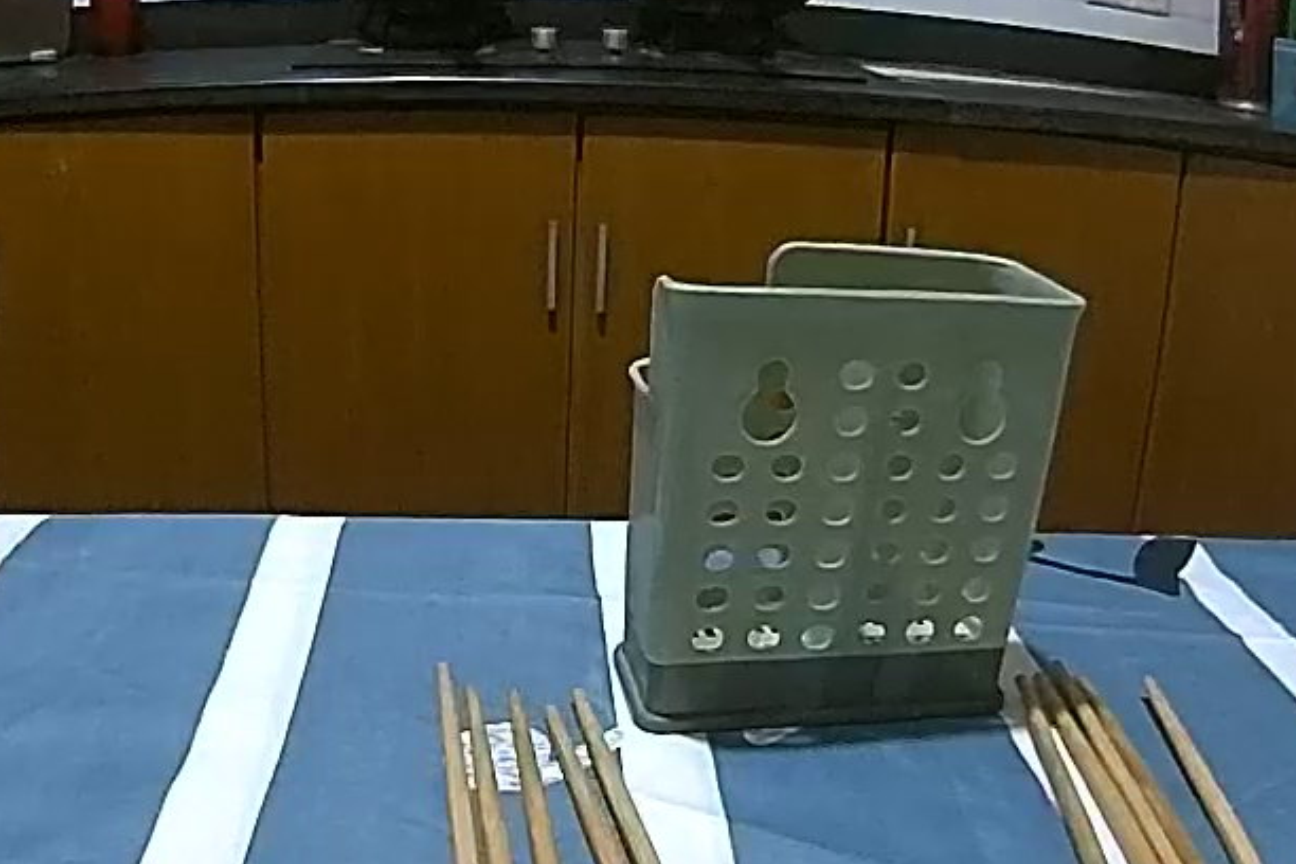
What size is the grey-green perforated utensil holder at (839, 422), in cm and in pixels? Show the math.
Real span ~ 15.8 cm
Opposite edges: (837, 720), (861, 246)
Apparent span = sqrt((861 - 837)**2 + (720 - 246)**2) = 475 px
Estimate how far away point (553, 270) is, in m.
1.57
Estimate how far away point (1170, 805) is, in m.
0.36
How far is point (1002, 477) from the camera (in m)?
0.39
